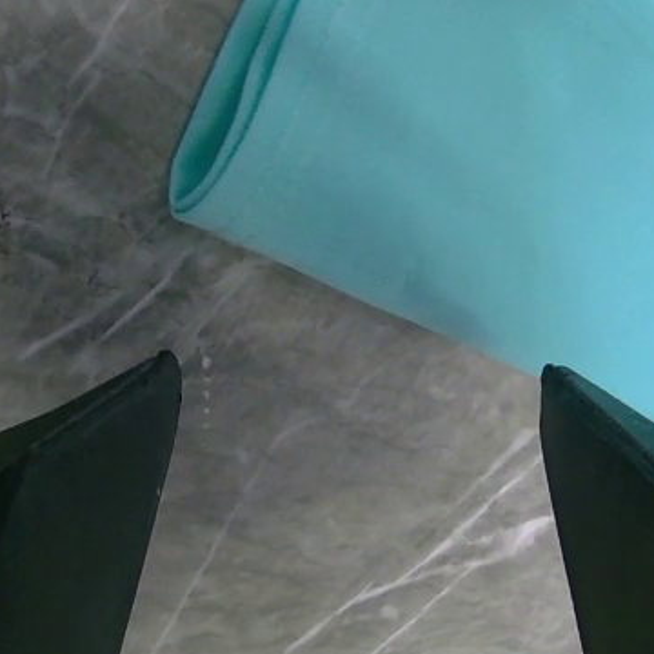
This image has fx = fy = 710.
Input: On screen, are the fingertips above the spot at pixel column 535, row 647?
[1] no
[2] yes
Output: [2]
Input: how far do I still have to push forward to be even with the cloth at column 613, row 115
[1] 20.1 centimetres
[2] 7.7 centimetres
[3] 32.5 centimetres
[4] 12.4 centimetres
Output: [2]
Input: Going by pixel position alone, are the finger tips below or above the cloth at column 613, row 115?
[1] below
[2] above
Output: [1]
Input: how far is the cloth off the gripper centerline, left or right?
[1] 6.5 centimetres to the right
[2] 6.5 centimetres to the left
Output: [1]
